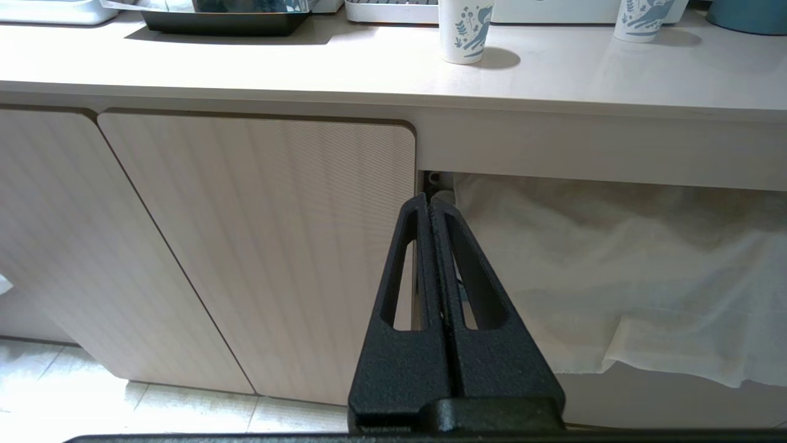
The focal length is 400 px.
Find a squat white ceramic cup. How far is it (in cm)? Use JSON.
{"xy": [460, 34], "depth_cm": 46.6}
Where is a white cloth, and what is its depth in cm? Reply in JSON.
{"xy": [640, 266], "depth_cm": 71.3}
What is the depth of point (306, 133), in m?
0.482
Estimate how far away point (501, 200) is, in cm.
75.6
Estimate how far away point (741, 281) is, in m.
0.687
